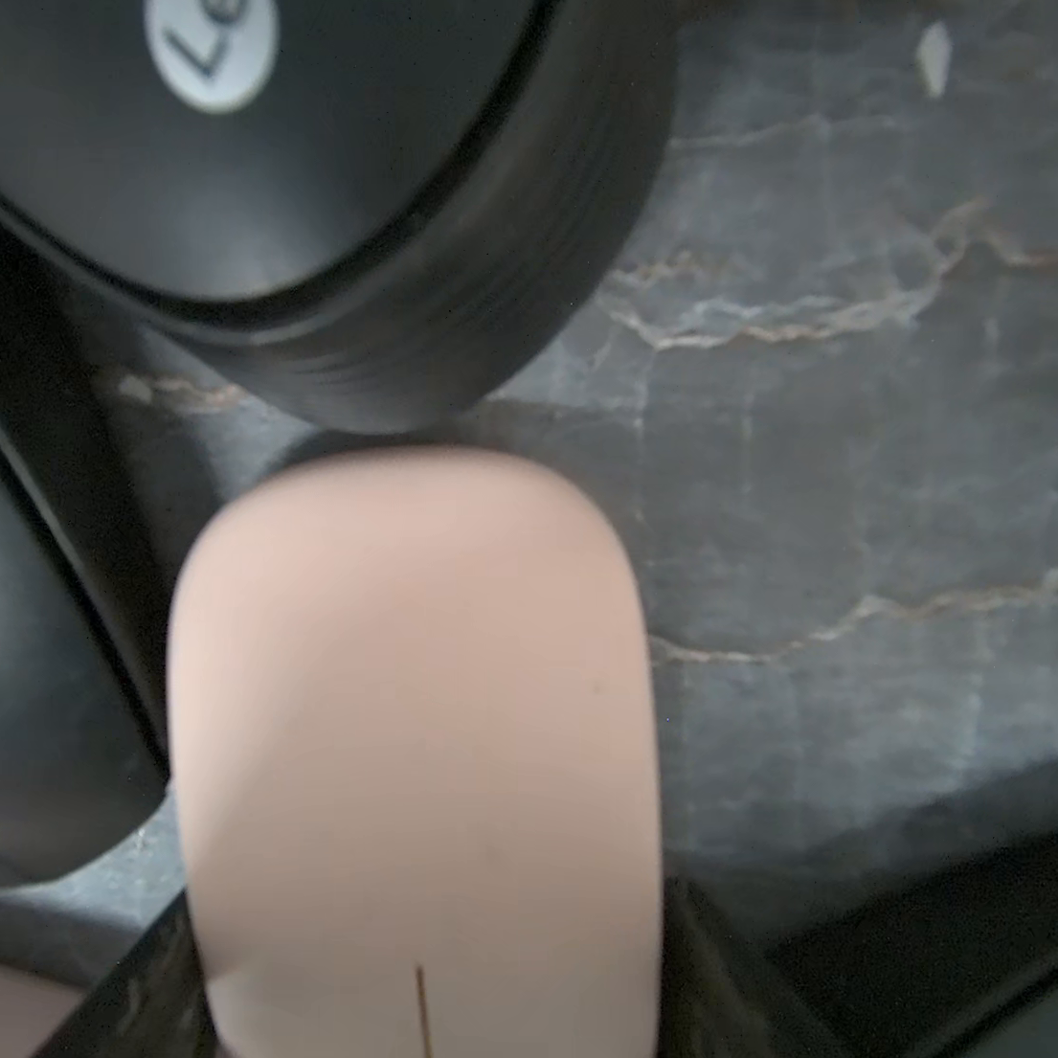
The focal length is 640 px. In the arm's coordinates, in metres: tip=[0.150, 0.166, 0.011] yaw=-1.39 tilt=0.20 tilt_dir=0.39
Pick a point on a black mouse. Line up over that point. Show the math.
Black mouse: pixel (337, 161)
Spot straight below the gripper: (457, 905)
Offset right in the image ≈ -0.008 m
Offset up in the image ≈ 0.087 m
Image right, in the arm's axes = (cos(yaw), sin(yaw)) = (cos(-1.39), sin(-1.39)) = (0.180, -0.984)
Image up, in the arm's axes = (-sin(yaw), cos(yaw)) = (0.984, 0.180)
Move = offset right × image right + offset up × image up = -0.008 × (0.180, -0.984) + 0.087 × (0.984, 0.180) = (0.084, 0.024) m
Target = tip + move = (0.150, 0.166) + (0.084, 0.024) = (0.234, 0.190) m
Length of the move = √(0.084² + 0.024²) = 0.087 m
Lined up already (within 0.02 m)? 0.087 ≥ 0.02, so no
